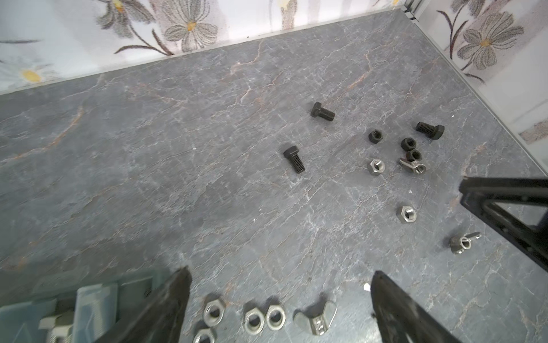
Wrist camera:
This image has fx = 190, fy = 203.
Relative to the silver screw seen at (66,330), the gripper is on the right.
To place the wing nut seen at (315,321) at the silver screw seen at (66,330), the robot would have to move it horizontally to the left in the image.
